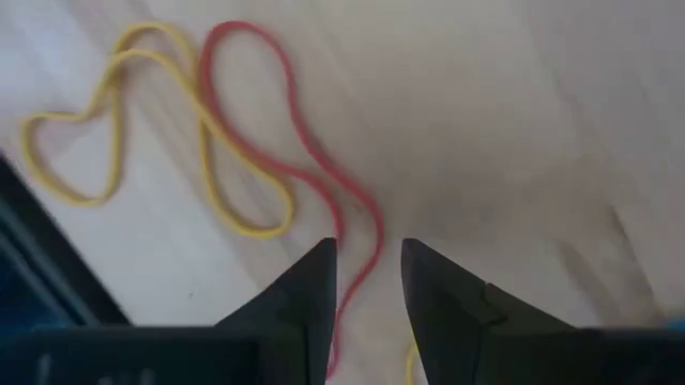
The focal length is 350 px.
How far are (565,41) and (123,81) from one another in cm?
13.9

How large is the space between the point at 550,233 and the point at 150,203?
142 millimetres

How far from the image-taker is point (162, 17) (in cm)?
11.2

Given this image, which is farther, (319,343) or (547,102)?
(547,102)

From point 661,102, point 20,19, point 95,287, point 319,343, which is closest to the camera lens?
point 319,343

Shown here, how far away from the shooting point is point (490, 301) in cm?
6.4

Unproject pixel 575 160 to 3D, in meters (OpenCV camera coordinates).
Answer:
(0.068, -0.009, 0.100)

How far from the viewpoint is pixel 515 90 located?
98 millimetres

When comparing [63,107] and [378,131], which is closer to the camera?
[378,131]

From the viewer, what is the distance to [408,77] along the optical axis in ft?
0.34

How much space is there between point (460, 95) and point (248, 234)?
0.282 ft

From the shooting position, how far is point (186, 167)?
12.6 cm

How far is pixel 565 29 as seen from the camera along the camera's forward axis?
9.1 centimetres

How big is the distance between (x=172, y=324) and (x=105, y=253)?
0.136ft

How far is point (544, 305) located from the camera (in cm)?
11.5

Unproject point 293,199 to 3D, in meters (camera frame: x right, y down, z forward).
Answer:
(-0.017, 0.002, 0.121)

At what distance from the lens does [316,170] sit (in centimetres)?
11.6
